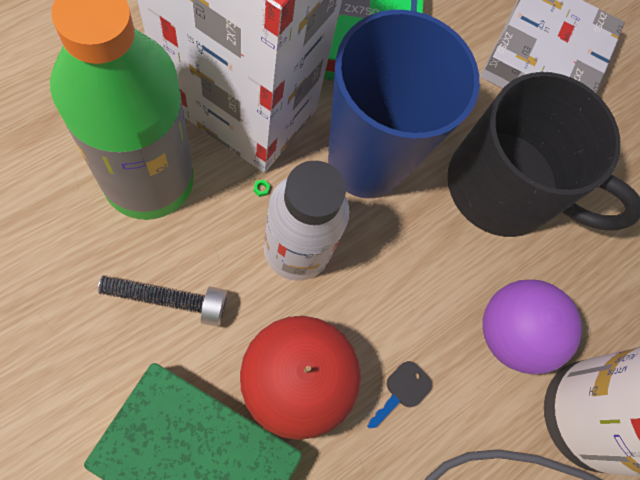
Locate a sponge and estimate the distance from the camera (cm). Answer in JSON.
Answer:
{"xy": [186, 438], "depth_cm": 32.9}

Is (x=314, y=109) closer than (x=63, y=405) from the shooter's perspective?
No

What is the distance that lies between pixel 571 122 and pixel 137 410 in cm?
31.6

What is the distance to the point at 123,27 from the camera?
0.246m

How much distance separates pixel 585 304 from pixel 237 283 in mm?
231

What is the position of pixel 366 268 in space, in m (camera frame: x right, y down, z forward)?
(0.030, 0.019, 0.401)

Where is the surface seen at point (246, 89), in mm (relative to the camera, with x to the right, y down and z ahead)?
(-39, -81, 330)

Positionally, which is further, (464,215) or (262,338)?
(464,215)

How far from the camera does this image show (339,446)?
36.5cm

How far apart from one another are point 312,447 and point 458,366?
0.342 ft

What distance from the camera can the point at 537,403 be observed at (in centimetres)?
38.8

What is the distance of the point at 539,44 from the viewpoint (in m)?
0.441

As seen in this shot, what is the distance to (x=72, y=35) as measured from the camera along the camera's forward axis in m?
0.242

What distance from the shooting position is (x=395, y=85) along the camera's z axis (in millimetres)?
383

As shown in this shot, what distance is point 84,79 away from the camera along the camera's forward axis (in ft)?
0.866

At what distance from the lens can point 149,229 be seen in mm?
391

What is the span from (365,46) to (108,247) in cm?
19.7

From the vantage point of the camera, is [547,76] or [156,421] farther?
[547,76]
